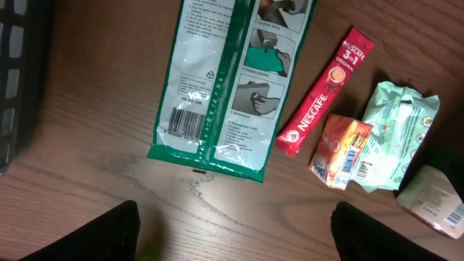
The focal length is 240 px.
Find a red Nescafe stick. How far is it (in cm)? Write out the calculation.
Location: (357, 46)
Opposite edges: (282, 150), (364, 36)
Apparent size = sqrt((364 - 282)^2 + (150 - 36)^2) = 140 px
Physical size ≈ 15.5 cm
Depth = focal length * physical size / apparent size = 240 * 15.5 / 140 = 26.6 cm
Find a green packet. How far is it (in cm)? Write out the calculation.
Location: (400, 113)
Opposite edges: (364, 189), (411, 88)
Apparent size = sqrt((411 - 364)^2 + (189 - 88)^2) = 111 px
Physical size ≈ 12.9 cm
Depth = focal length * physical size / apparent size = 240 * 12.9 / 111 = 27.9 cm
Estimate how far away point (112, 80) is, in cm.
25.7
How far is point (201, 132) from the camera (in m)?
0.261
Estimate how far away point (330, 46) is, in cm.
26.3
